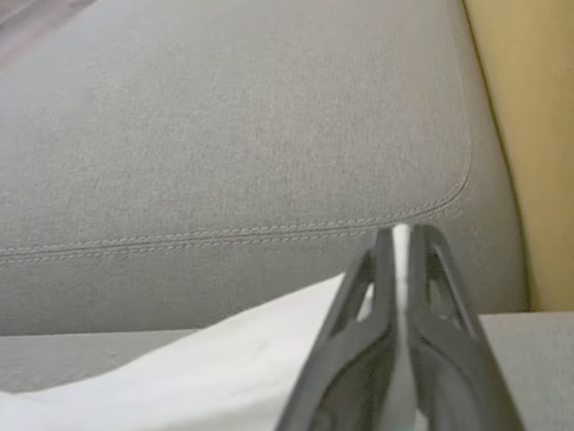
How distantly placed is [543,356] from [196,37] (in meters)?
0.511

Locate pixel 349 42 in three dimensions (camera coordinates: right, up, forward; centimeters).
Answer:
(6.1, 17.2, 57.3)

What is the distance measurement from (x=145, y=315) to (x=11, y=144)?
0.210 metres

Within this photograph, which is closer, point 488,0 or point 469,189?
point 469,189

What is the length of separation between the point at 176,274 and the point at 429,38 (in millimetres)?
353

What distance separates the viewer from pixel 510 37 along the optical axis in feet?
1.383

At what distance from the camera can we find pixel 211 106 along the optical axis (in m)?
0.506

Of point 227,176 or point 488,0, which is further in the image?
point 488,0

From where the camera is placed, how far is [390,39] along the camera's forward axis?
576 millimetres

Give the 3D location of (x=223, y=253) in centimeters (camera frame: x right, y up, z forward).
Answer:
(-4.1, -2.6, 41.3)

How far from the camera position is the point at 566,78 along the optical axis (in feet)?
0.990

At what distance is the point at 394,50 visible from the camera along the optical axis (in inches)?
21.76

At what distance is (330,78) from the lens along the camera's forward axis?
0.514m

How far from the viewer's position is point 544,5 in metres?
0.315

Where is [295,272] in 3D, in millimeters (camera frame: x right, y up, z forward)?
(7, -39, 404)

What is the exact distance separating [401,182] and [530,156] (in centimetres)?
9.3

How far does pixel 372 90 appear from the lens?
0.492 meters

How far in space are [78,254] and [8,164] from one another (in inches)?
4.94

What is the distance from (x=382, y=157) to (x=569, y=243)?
0.146 metres

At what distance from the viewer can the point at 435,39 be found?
0.586m
